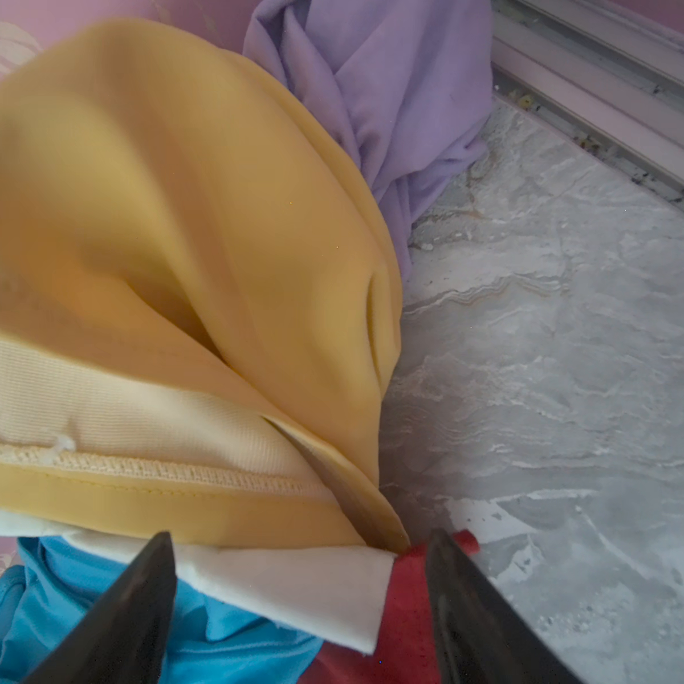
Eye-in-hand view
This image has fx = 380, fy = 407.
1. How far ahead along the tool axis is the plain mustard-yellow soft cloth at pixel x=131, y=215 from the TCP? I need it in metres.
0.051m.
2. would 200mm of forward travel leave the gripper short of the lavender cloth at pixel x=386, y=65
No.
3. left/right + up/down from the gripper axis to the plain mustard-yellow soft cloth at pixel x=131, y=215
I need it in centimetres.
Left 4.5cm, up 6.7cm.
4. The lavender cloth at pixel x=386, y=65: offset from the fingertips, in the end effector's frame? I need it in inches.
Right 1.5in, up 4.3in, forward 4.8in.
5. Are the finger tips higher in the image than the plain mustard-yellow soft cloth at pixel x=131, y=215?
No.
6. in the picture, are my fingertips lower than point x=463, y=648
No.
